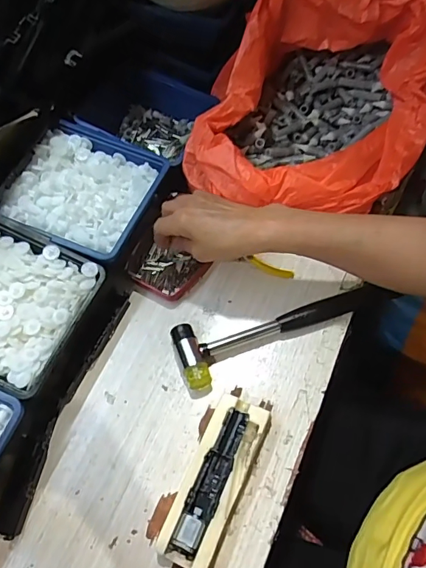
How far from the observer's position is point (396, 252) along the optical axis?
0.40 meters

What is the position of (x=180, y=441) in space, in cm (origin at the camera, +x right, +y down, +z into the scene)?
(-2.9, 14.1, 40.3)

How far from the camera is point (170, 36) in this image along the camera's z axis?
1.731ft

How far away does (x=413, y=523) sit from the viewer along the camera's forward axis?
0.38 metres

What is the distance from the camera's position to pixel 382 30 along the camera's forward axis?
1.598ft

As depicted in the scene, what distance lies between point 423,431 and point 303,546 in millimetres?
187

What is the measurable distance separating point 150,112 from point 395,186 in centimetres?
31.0

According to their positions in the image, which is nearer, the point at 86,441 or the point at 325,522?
the point at 86,441

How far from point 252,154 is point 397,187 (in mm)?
156

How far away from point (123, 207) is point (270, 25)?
0.773 feet

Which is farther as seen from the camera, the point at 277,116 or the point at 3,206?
the point at 277,116

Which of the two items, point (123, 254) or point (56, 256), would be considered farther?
point (123, 254)

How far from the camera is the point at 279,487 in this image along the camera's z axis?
38.2 cm

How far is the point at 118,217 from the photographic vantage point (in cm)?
47.9

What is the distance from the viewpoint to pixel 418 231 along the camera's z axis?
391 millimetres

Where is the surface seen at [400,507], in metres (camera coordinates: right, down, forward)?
(0.164, 0.196, 0.404)

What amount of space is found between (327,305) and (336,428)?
0.15 metres

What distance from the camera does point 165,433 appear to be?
40.7cm

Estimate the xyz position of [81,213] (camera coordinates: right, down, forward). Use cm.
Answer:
(-13.7, -7.3, 46.9)

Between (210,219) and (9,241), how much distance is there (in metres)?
0.20

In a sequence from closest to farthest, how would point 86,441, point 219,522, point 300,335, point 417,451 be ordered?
1. point 219,522
2. point 86,441
3. point 300,335
4. point 417,451

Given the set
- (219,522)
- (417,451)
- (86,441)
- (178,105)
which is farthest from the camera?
(178,105)

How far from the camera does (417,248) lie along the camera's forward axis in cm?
38.9
